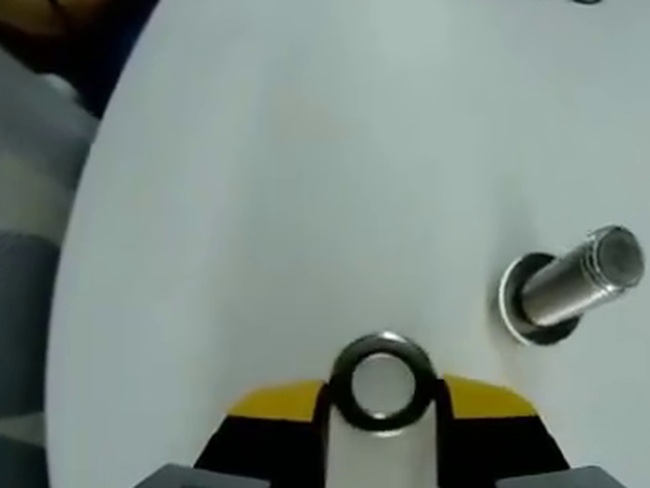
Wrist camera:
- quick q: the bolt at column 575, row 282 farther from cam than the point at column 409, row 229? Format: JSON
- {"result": false}
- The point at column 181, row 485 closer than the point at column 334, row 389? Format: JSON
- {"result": true}
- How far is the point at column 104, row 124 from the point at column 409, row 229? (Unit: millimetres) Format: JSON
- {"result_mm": 188}
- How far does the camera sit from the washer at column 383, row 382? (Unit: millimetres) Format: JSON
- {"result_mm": 138}
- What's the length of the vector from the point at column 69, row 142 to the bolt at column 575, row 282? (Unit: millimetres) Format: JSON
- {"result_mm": 256}
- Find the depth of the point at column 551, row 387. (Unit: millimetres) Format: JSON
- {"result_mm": 128}
